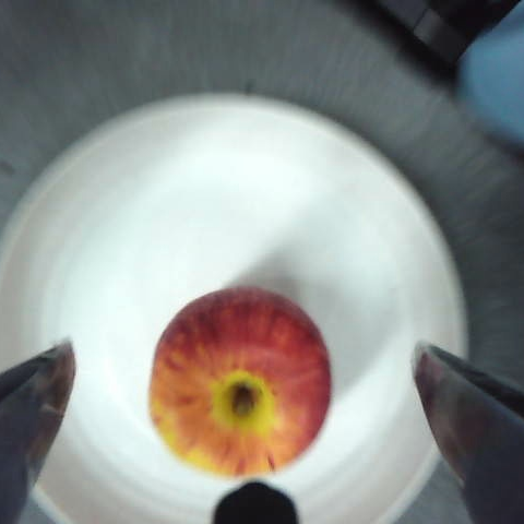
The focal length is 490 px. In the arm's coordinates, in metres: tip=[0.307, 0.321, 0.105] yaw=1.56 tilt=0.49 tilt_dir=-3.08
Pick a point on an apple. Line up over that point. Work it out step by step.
Apple: at (240, 386)
Where the gripper would land: (249, 350)
Gap right in the picture ≈ -0.004 m
Gap up in the picture ≈ -0.012 m
Picture right, in the arm's axes = (cos(yaw), sin(yaw)) = (cos(1.56), sin(1.56)) = (0.011, 1.000)
Picture up, in the arm's axes = (-sin(yaw), cos(yaw)) = (-1.000, 0.011)
Move = gap right * picture right + gap up * picture up = -0.004 * (0.011, 1.000) + (-0.012) * (-1.000, 0.011) = (0.012, -0.004) m
Target = tip + move = (0.307, 0.321) + (0.012, -0.004) = (0.319, 0.317) m
Distance to move = sqrt(0.012^2 + (-0.004)^2) = 0.013 m
Lined up to begin with (within 0.02 m)? 0.013 < 0.02, so yes
